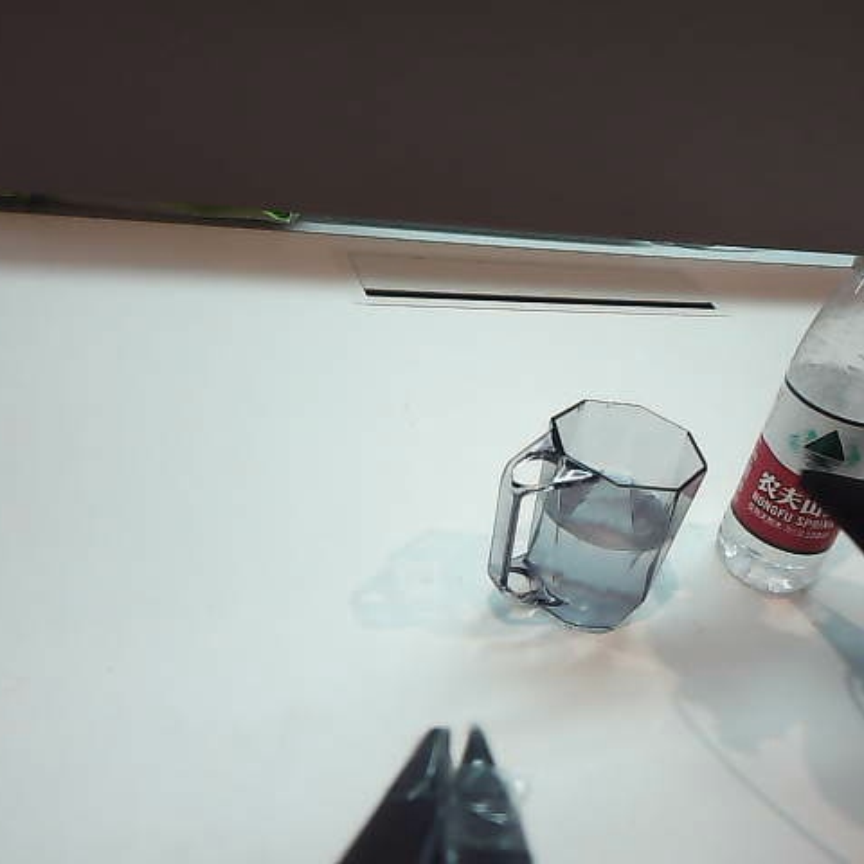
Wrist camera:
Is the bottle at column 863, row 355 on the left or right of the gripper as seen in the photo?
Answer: right
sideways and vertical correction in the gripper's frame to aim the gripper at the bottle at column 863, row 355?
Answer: right: 17.1 cm, then down: 8.6 cm
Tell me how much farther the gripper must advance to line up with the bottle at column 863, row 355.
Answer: 31.7 cm
